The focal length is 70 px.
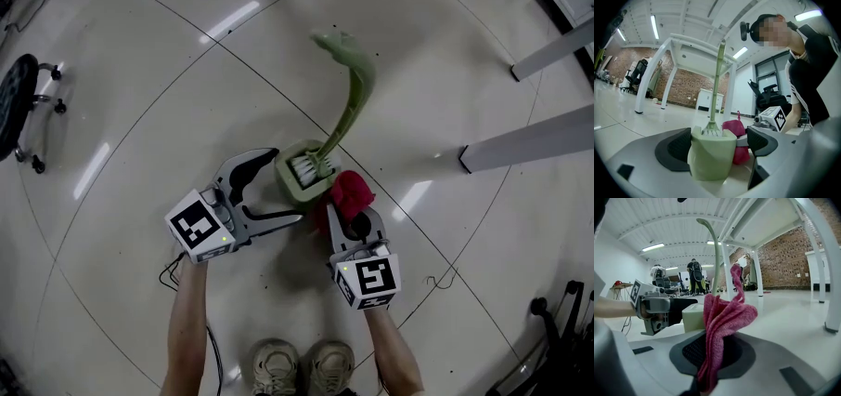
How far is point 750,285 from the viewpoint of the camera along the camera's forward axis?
7.957ft

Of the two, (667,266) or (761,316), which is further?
(667,266)

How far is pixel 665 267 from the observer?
493.1cm

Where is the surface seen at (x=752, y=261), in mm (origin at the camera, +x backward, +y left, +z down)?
(-2203, -1319, -1340)

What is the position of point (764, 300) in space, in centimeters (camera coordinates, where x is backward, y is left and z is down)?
(-58.5, -46.1, 3.9)

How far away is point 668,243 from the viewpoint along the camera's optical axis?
2.346 meters

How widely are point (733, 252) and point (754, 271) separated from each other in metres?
2.347

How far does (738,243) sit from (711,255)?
15.428ft

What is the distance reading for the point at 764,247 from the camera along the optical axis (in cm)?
182.9

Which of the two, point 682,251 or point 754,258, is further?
point 682,251

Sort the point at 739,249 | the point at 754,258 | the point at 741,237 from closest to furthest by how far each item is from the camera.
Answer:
the point at 741,237 → the point at 754,258 → the point at 739,249

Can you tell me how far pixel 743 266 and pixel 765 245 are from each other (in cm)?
117.4

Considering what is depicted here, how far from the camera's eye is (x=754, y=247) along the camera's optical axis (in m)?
0.754

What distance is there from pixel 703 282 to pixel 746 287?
177.6cm

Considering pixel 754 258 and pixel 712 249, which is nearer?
pixel 754 258

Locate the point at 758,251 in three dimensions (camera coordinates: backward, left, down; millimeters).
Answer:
(-2114, -1672, -1786)

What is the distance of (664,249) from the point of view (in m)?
2.695

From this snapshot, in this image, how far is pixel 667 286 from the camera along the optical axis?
2.878m

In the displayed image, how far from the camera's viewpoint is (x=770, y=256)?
1746 millimetres

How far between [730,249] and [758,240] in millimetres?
4017

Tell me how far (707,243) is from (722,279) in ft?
11.008

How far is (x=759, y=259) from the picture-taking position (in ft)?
7.191

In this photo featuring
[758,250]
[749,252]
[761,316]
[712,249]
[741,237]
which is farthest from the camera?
[712,249]
